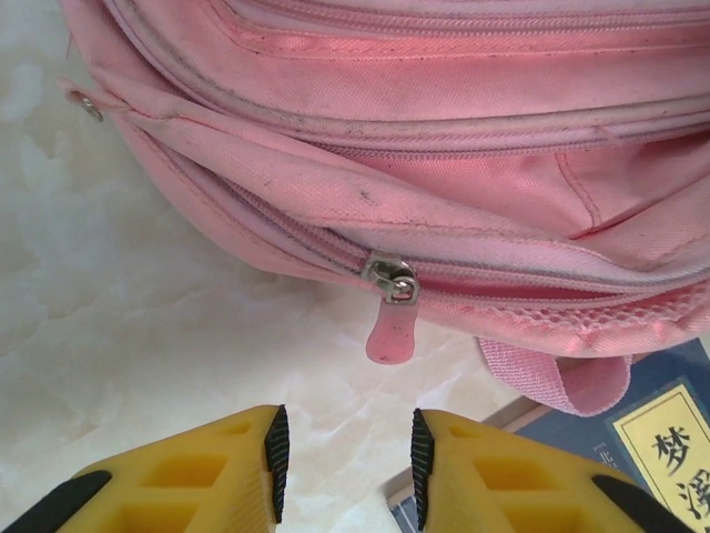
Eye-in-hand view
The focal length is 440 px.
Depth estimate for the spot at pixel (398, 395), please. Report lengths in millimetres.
167 millimetres

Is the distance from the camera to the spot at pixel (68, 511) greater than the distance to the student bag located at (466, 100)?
no

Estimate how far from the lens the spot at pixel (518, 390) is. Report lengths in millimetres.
165 millimetres

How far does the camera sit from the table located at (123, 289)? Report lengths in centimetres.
16.7 centimetres

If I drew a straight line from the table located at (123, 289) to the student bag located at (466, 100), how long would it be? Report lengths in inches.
5.5 inches

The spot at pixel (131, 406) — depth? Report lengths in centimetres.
16.2 centimetres

